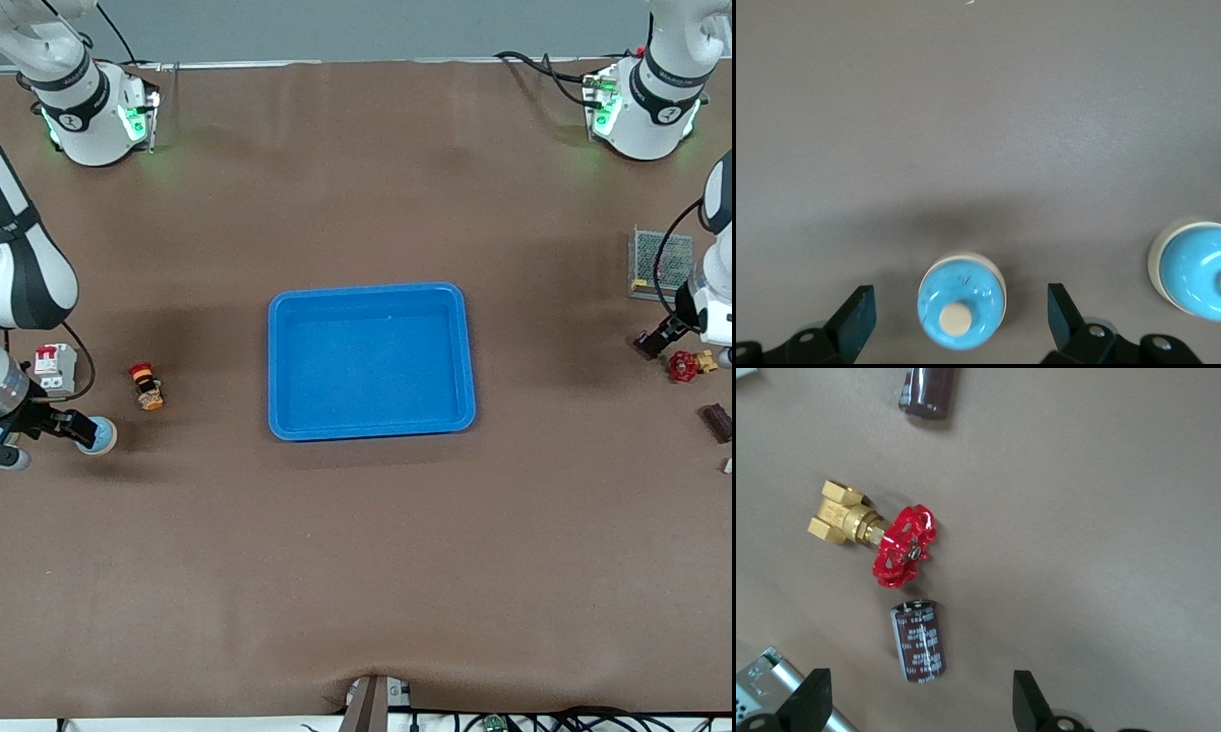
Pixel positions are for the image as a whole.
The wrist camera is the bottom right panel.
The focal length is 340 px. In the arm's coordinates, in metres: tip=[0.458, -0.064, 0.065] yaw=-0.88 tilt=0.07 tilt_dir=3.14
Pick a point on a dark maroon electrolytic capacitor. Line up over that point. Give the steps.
Dark maroon electrolytic capacitor: at (918, 641)
Going straight down, the gripper lands at: (930, 651)
Error right in the image ≈ -0.008 m
Error up in the image ≈ 0.006 m
Image right, in the arm's axes = (cos(yaw), sin(yaw)) = (cos(-0.88), sin(-0.88)) = (0.637, -0.771)
Image up, in the arm's axes = (-sin(yaw), cos(yaw)) = (0.771, 0.637)
Move = error right × image right + error up × image up = -0.008 × (0.637, -0.771) + 0.006 × (0.771, 0.637) = (0.000, 0.010) m
Goal = tip + move = (0.458, -0.064) + (0.000, 0.010) = (0.458, -0.054) m
Distance to move = √(0.000² + 0.010²) = 0.010 m
Lined up to begin with (within 0.02 m)? 0.010 < 0.02, so yes
